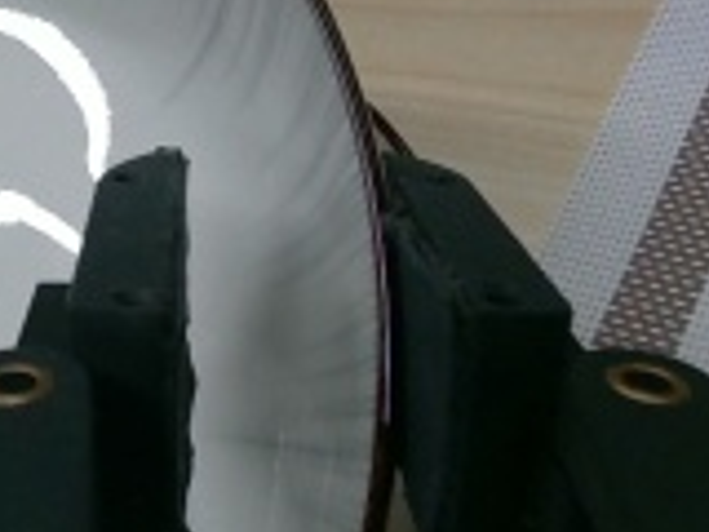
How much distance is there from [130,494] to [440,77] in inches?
5.60

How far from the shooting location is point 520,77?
7.61 inches

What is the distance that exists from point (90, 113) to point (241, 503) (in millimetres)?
58

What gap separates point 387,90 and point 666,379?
136mm

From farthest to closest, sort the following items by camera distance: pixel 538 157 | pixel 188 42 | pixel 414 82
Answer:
pixel 414 82 → pixel 538 157 → pixel 188 42

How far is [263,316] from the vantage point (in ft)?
0.33

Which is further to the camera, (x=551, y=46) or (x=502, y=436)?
(x=551, y=46)

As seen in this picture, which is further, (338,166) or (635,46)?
(635,46)

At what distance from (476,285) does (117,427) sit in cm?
2.9

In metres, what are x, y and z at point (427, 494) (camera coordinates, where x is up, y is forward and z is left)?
(-0.018, 0.082, -0.005)

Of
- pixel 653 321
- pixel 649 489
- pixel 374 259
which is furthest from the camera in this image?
pixel 653 321

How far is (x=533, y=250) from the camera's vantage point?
0.17 meters

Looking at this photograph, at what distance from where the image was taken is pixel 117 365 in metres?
0.07

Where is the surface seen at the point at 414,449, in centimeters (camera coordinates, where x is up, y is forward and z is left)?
(-1.5, 8.4, -0.5)

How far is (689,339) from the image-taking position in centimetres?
15.2

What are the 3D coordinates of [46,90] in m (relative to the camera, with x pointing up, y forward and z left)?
(0.025, 0.133, 0.044)

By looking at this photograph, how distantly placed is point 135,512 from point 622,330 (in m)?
0.10

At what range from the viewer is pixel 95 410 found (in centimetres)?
7.2

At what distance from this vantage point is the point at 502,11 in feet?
0.68

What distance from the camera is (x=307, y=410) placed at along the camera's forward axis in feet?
0.31

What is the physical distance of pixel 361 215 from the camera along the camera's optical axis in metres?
0.09

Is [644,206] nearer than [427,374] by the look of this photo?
No

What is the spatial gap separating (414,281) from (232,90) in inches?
1.53
